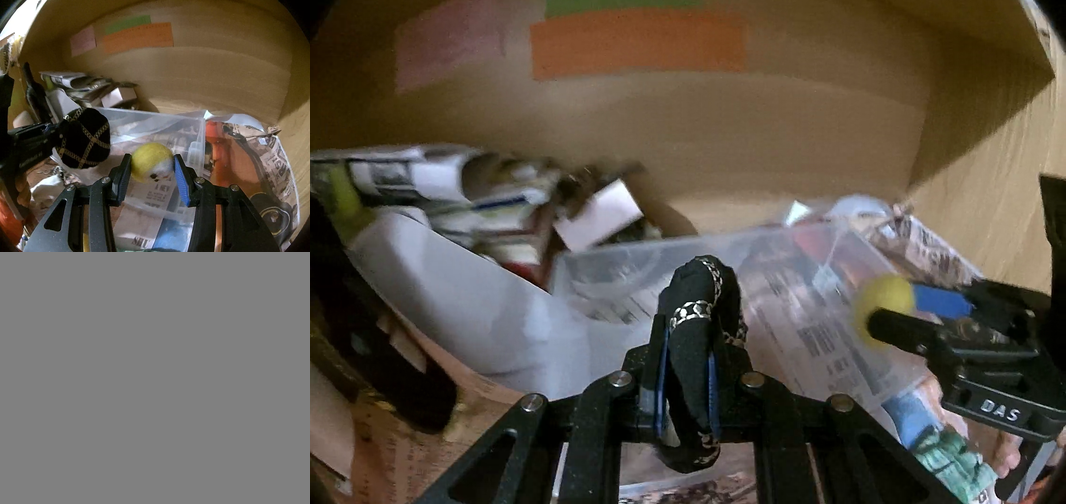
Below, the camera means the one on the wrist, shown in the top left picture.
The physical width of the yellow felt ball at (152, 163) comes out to 40 millimetres.
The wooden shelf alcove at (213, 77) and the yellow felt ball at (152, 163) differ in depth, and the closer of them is the yellow felt ball.
